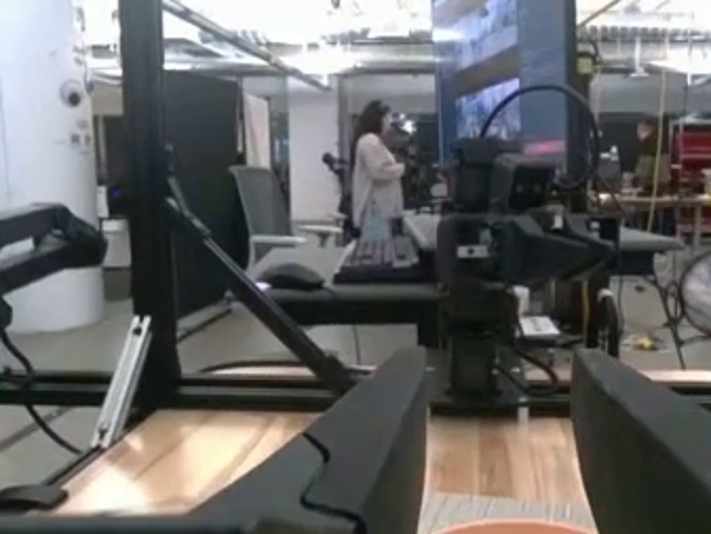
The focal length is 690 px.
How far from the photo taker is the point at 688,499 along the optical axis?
0.064 metres

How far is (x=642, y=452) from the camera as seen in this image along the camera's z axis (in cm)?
7.4

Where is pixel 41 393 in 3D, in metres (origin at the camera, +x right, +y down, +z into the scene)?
(-0.274, 0.111, 0.636)

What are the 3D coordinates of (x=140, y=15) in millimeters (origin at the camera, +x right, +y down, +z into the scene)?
(-185, -219, 613)

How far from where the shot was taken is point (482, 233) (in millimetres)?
587

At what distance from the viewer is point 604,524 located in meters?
0.088

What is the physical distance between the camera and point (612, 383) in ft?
0.285

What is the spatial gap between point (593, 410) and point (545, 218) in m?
0.509

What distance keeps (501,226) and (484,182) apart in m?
0.060

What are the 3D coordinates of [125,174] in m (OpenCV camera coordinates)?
(-0.205, -0.084, 0.641)

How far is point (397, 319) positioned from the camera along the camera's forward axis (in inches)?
32.51

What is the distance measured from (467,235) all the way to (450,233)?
0.050 ft

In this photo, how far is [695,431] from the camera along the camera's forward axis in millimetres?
71

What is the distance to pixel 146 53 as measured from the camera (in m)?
0.617

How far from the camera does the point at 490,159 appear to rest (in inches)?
24.60

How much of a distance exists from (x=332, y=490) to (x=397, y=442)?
0.045 ft
